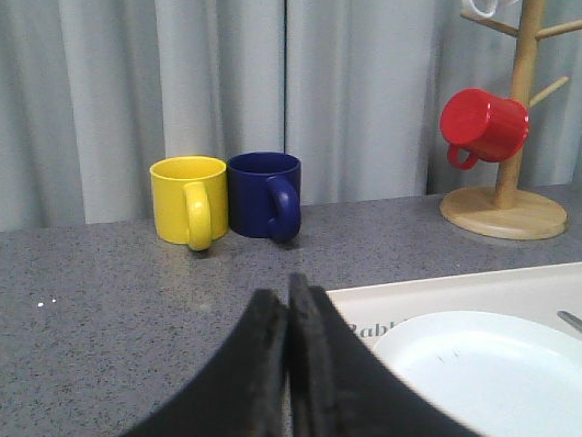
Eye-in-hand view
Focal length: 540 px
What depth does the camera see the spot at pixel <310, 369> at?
91 mm
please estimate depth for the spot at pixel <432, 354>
427 mm
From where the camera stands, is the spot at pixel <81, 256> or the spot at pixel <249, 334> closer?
the spot at pixel <249, 334>
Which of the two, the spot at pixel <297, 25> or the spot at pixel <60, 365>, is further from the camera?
the spot at pixel <297, 25>
